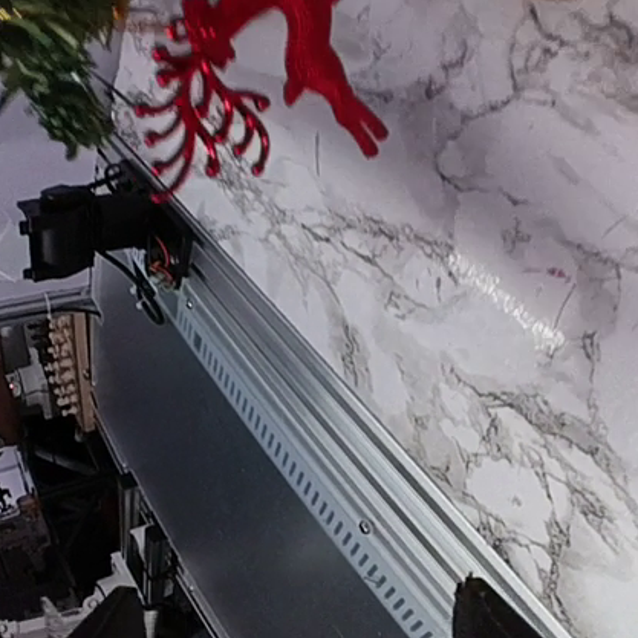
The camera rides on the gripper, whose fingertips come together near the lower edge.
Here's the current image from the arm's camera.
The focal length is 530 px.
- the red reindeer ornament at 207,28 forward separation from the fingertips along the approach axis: 5.8 cm
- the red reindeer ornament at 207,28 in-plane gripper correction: left: 2.0 cm and up: 10.6 cm
